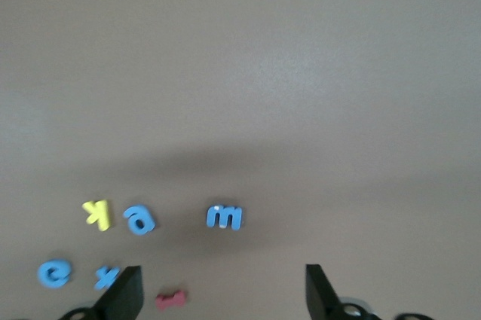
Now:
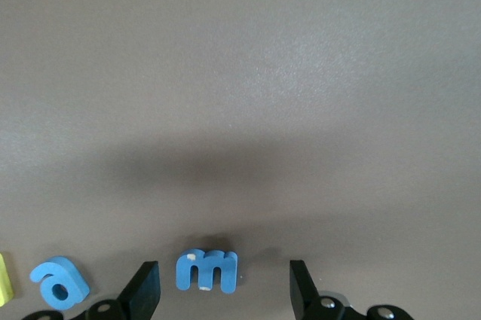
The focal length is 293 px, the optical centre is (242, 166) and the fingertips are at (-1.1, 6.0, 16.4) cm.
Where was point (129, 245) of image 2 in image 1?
[180, 201]
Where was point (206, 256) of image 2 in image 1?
[225, 208]
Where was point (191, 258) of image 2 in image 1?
[216, 208]
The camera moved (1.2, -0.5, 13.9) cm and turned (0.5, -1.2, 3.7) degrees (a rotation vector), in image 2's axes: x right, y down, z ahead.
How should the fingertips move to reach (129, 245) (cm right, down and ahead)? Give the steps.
Same point in image 1: (180, 201)
Lens distortion: small
Corrected for the turn = (180, 201) rotated by (-0.5, 1.2, -3.7) degrees = (189, 207)
Shift in x = 189 - 129 = 60 px
Pixels from centre = 189 - 242 = -53 px
Depth = (focal length * move right - pixels from centre * move ahead) / shift = (293 * 1.2 - (-53) * 13.9) / 60 = (351.6 - (-736.7)) / 60 = 1088.3 / 60 = 18.1 cm
Right of the camera = (x - centre x) * depth / focal length = (129 - 242) * 18.1 / 293 = -7.0 cm
Down from the camera = (y - centre y) * depth / focal length = (245 - 166) * 18.1 / 293 = 4.9 cm
Offset = (right, down, depth) - fingertips = (-7.0, 4.9, 18.1) - (-1.1, 6.0, 16.4) = (-5.9, -1.1, 1.7) cm
Between the fingers? no
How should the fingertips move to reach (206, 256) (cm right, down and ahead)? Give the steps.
Same point in image 1: (225, 208)
Lens distortion: small
Corrected for the turn = (225, 208) rotated by (-0.5, 1.2, -3.7) degrees = (234, 211)
Shift in y = 211 - 256 = -45 px
Pixels from centre = 211 - 166 = 45 px
Depth = (focal length * move down - pixels from centre * move ahead) / shift = (293 * (-0.5) - 45 * 13.9) / (-45) = (-146.5 - 625.5) / (-45) = -772 / (-45) = 17.2 cm
Right of the camera = (x - centre x) * depth / focal length = (206 - 242) * 17.2 / 293 = -2.1 cm
Down from the camera = (y - centre y) * depth / focal length = (256 - 166) * 17.2 / 293 = 5.3 cm
Offset = (right, down, depth) - fingertips = (-2.1, 5.3, 17.2) - (-1.1, 6.0, 16.4) = (-1.0, -0.7, 0.8) cm
Between the fingers? maybe
